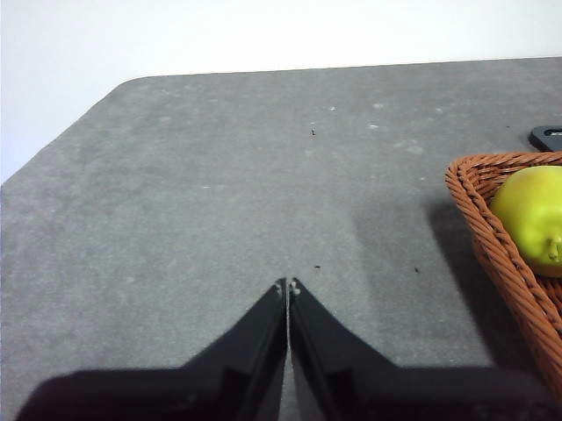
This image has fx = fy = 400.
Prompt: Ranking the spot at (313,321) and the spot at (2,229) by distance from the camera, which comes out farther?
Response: The spot at (2,229)

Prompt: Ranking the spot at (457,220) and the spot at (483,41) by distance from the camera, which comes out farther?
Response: The spot at (483,41)

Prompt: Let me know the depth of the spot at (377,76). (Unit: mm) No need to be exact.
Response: Approximately 665 mm

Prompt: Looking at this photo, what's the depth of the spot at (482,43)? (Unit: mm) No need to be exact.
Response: Approximately 701 mm

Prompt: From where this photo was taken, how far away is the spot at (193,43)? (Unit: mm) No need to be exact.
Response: Approximately 705 mm

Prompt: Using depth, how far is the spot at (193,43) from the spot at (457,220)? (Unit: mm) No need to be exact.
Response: Approximately 567 mm

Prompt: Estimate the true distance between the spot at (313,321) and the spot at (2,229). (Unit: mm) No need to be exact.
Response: Approximately 378 mm

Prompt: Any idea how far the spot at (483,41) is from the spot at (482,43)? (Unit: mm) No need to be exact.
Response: Approximately 3 mm

